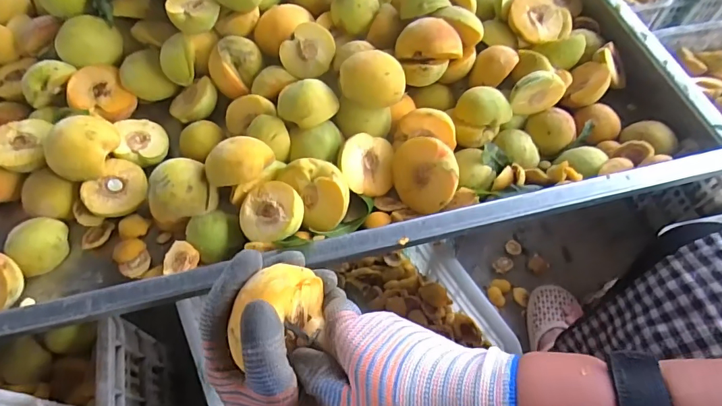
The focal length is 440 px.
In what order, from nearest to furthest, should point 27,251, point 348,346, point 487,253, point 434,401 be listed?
1. point 434,401
2. point 348,346
3. point 27,251
4. point 487,253

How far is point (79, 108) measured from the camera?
1.729 feet

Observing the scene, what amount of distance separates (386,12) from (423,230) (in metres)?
0.279

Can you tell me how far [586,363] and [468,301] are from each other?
1.195ft

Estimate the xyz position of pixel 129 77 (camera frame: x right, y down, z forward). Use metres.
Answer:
(-0.284, -0.153, 0.546)

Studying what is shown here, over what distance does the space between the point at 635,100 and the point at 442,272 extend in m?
0.321

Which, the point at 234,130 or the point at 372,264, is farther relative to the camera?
the point at 372,264

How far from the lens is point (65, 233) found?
474 millimetres

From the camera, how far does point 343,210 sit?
0.446 meters

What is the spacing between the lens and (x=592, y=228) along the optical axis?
920 millimetres

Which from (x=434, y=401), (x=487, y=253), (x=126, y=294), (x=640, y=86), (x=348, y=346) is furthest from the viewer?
(x=487, y=253)

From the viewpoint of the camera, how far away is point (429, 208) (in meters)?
0.461

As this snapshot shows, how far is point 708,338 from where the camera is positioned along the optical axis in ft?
1.199

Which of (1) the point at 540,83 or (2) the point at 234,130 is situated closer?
(1) the point at 540,83

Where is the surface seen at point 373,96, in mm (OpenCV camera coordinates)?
(13, -110, 458)

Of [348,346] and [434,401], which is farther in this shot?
[348,346]

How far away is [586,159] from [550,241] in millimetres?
451

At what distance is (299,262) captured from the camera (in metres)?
0.329

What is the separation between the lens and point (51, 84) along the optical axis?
524 millimetres

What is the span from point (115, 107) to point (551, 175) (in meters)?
0.512

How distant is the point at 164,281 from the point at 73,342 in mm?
295

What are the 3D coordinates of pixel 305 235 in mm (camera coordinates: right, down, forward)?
(-56, 32, 448)

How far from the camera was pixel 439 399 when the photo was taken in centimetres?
22.6
